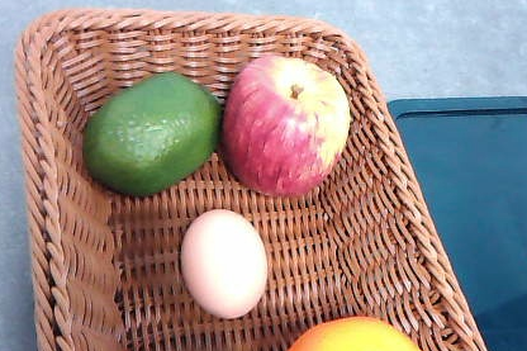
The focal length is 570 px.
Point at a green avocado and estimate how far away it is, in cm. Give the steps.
Pixel: (155, 132)
Edge pixels: (90, 173), (213, 96)
Size in the image = sqrt((213 - 90)^2 + (173 - 96)^2) = 145 px
Real size ≈ 7.7 cm
Depth = focal length * real size / size in the image = 570 * 7.7 / 145 = 30.3 cm
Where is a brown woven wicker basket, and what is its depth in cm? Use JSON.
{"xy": [355, 247], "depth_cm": 33.8}
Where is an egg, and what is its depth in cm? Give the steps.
Pixel: (222, 256)
Edge pixels: (223, 209), (223, 317)
Size in the image = 317 - 209 = 108 px
Real size ≈ 5.7 cm
Depth = focal length * real size / size in the image = 570 * 5.7 / 108 = 30.1 cm
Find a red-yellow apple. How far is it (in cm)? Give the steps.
Pixel: (288, 113)
Edge pixels: (263, 191), (306, 61)
Size in the image = sqrt((306 - 263)^2 + (191 - 61)^2) = 137 px
Real size ≈ 7.6 cm
Depth = focal length * real size / size in the image = 570 * 7.6 / 137 = 31.6 cm
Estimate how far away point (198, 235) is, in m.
0.29
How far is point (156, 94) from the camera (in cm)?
29.6
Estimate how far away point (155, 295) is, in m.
0.30
